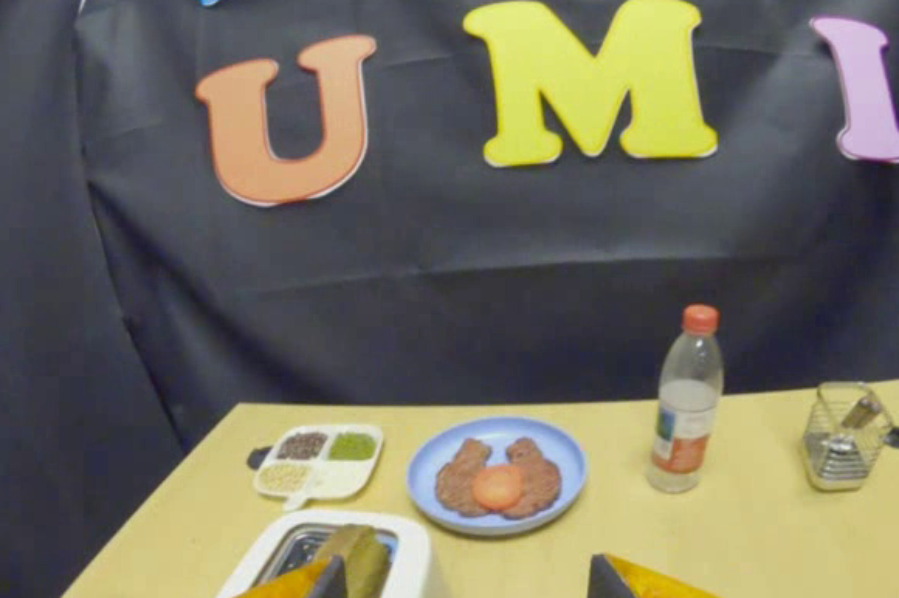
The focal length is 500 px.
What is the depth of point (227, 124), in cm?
68.4
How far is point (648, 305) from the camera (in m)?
0.763
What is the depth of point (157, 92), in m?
0.638
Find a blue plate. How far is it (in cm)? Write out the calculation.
Pixel: (493, 429)
Edge pixels: (408, 476), (585, 476)
Apparent span = 585 - 408 = 177 px
Physical span ≈ 20.6 cm
Distance from the camera = focal length × physical span / apparent span = 500 × 20.6 / 177 = 58.2 cm
